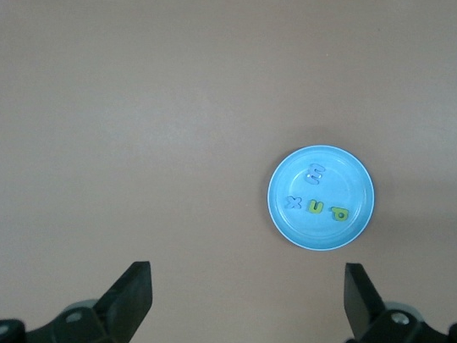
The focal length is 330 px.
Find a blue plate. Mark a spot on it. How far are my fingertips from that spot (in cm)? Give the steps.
Where the fingertips would meet: pixel (247, 281), depth ≈ 16.4 cm
Blue plate: pixel (321, 194), depth ≈ 63.9 cm
Forward = object depth - fingertip depth = 63.9 - 16.4 = 47.5 cm
Right of the fingertips ≈ 11.3 cm
Down from the fingertips ≈ 0.9 cm
Straight-line distance = √(forward² + right² + down²) = √(47.5² + 11.3² + 0.9²) = 48.8 cm
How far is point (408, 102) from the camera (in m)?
0.636
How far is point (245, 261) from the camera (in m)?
0.652
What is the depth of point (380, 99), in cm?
63.8
